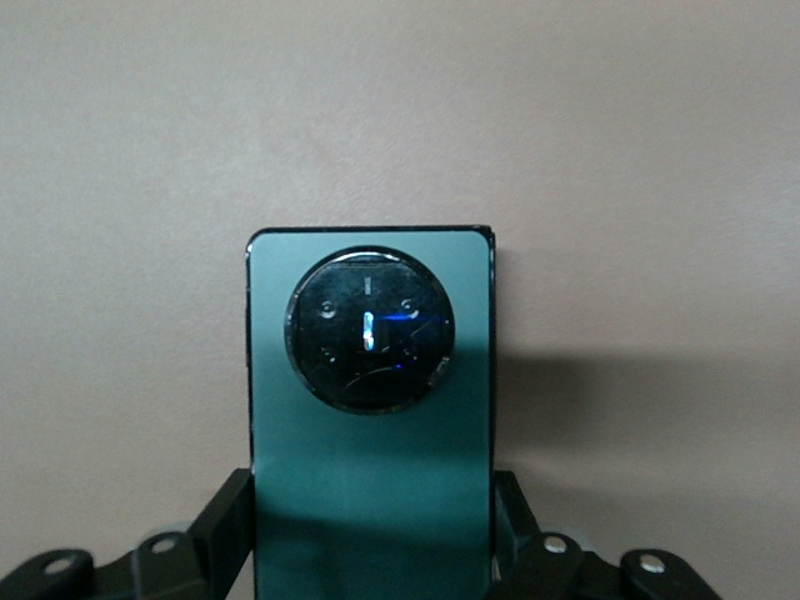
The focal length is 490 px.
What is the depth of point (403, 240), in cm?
13.3
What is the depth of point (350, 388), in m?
0.13
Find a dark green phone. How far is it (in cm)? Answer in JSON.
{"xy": [370, 319], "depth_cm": 13.1}
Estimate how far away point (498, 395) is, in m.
0.17
